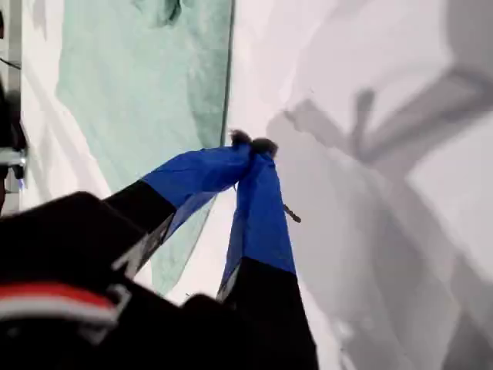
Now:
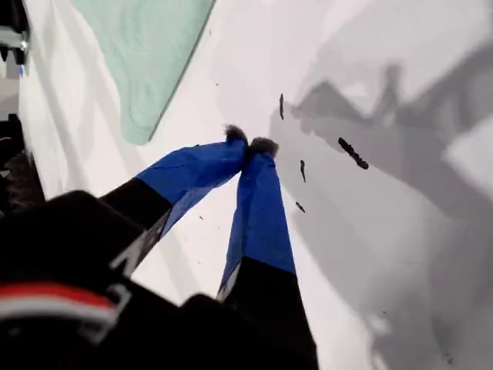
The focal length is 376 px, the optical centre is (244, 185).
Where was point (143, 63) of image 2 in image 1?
[129, 159]
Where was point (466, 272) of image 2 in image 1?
[388, 279]
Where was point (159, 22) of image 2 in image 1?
[140, 126]
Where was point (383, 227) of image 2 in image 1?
[325, 257]
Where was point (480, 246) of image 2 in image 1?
[391, 255]
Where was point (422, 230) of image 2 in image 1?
[352, 252]
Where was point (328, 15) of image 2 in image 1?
[260, 106]
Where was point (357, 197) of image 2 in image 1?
[303, 236]
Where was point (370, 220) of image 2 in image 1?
[316, 253]
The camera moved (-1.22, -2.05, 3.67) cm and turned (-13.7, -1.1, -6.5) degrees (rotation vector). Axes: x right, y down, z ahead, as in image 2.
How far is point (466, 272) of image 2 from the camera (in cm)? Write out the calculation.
In image 1: (388, 279)
Lens distortion: small
Corrected for the turn = (388, 279) rotated by (13.7, 1.1, 6.5) degrees = (385, 203)
Disparity in x = 385 - 466 = -81 px
Pixels from centre = 385 - 244 = 141 px
Depth = (focal length * move right - pixels from centre * move ahead) / disparity = (376 * (-1.22) - 141 * 3.67) / (-81) = (-458.72 - 517.47) / (-81) = -976.19 / (-81) = 12.1 cm
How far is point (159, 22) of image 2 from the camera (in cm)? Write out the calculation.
In image 1: (140, 126)
Lens distortion: small
Corrected for the turn = (140, 126) rotated by (13.7, 1.1, 6.5) degrees = (154, 17)
Disparity in x = 154 - 159 = -5 px, too small to triangulate
Depth by eye ≈ 22.6 cm
